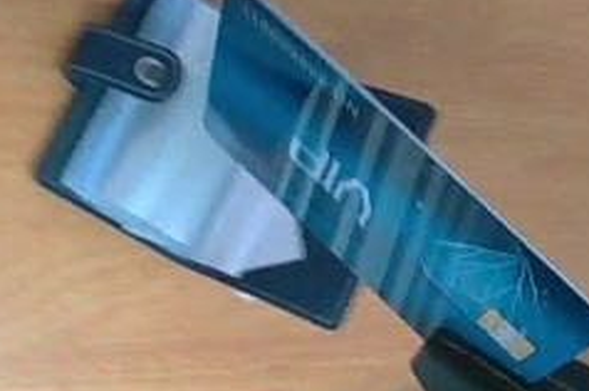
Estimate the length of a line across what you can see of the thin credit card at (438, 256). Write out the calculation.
Real span: about 8.5 cm
Edge pixels: (217, 50), (558, 367)
Span in pixels = sqrt((558 - 217)^2 + (367 - 50)^2) = 466 px
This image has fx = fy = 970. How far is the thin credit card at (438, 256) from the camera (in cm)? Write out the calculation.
Distance from the camera = focal length * real span / span in pixels = 970 * 8.5 / 466 = 17.7 cm
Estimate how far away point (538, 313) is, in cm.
16.6
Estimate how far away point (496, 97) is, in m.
0.543
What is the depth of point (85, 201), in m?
0.385
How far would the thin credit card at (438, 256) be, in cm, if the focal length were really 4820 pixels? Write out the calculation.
Distance from the camera = focal length * real span / span in pixels = 4820 * 8.5 / 466 = 87.9 cm
